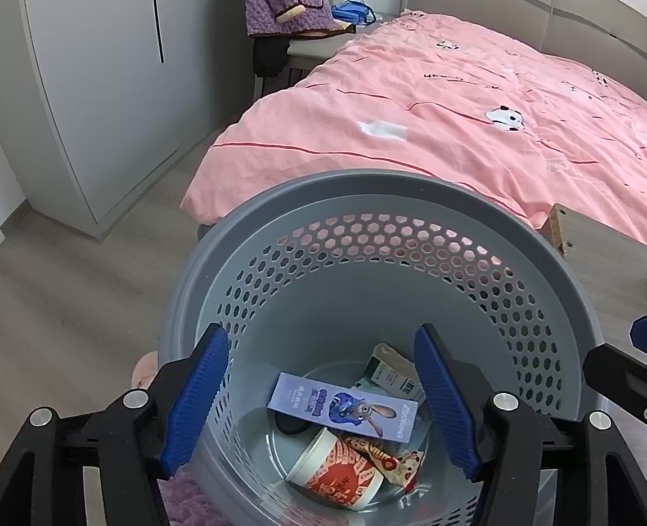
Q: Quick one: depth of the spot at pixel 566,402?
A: Roughly 16.8 cm.
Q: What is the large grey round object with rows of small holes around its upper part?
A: It is a plastic basket or bin.
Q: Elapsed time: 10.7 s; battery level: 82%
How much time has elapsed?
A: 10.7 s
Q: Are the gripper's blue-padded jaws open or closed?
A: Open
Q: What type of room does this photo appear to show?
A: Bedroom
